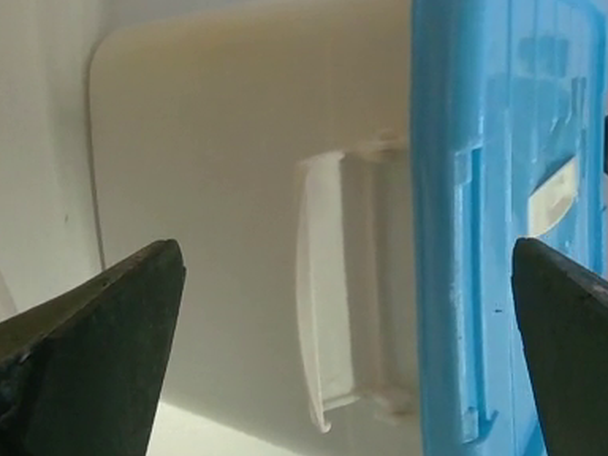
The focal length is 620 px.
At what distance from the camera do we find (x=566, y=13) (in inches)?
10.87

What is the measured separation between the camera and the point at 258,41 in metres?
0.218

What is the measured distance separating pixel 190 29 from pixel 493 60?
4.88 inches

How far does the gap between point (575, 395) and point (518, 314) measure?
0.037 metres

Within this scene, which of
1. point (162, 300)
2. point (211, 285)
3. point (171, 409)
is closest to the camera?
point (162, 300)

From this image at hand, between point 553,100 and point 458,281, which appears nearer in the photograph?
point 458,281

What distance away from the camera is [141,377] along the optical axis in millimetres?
124

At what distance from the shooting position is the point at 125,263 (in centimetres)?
12.7

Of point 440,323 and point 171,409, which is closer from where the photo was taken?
point 440,323

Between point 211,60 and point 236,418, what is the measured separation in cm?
14.6

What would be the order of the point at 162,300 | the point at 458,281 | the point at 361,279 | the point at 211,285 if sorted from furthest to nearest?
the point at 211,285 → the point at 361,279 → the point at 458,281 → the point at 162,300

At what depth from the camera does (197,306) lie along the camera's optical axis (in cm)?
25.9

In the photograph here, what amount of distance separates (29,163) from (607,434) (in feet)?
0.772

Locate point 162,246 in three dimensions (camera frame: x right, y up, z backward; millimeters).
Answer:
(-31, -4, -139)

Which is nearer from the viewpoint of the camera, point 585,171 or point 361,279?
point 361,279

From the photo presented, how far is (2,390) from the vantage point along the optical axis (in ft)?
0.252

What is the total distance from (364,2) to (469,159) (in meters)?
0.065

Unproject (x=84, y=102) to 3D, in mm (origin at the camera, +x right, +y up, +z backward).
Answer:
(-97, 56, -278)

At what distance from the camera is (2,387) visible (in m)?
0.077

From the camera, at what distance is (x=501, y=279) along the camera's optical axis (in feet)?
0.660

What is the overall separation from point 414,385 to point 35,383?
5.43 inches

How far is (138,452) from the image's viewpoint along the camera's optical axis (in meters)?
0.124

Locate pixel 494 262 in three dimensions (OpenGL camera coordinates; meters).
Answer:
(0.061, -0.011, -0.194)
